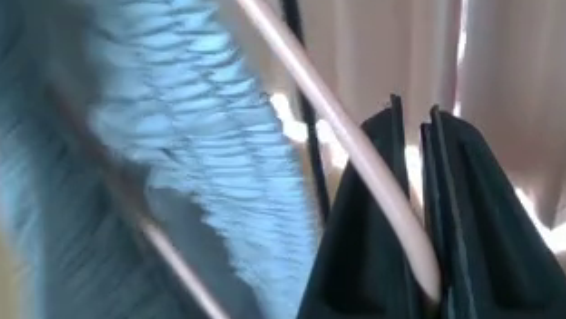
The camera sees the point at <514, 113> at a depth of 38.5 inches.
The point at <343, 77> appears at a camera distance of 44.6 inches.
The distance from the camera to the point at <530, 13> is 32.1 inches.
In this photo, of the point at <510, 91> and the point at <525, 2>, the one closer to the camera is the point at <525, 2>.
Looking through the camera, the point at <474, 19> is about 34.0 inches away.
